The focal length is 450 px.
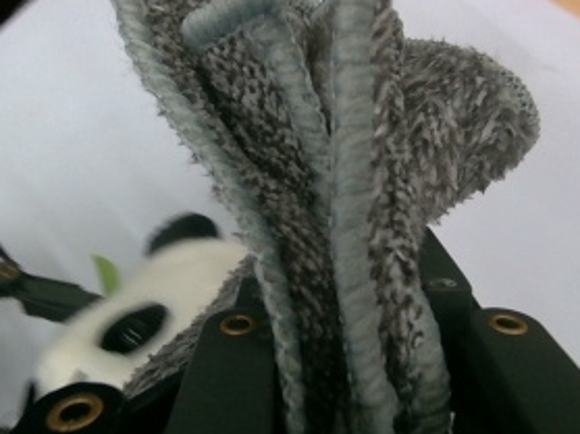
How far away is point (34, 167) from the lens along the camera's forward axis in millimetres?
328

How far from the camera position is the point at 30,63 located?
35.7 cm

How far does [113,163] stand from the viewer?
313 millimetres

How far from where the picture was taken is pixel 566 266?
0.746 ft

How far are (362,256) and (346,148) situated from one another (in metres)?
0.02

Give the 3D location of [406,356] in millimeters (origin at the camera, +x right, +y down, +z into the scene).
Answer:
(19, 22, 71)

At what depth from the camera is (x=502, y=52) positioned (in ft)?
0.88

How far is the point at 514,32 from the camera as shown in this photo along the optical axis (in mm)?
270

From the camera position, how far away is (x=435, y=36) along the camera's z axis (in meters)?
0.28

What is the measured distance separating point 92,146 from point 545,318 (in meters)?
0.30

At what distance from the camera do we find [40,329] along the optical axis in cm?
29.2

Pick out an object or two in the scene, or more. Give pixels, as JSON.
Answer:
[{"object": "panda", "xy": [165, 283]}]

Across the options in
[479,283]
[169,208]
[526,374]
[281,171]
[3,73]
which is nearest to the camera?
[526,374]

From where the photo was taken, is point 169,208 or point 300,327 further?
point 169,208

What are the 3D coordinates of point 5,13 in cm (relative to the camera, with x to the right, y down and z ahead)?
(-23.2, -16.6, 37.9)

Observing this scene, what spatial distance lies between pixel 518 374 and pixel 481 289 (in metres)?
0.19

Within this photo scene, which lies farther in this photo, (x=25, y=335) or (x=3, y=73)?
(x=3, y=73)

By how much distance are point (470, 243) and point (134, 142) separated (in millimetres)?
227
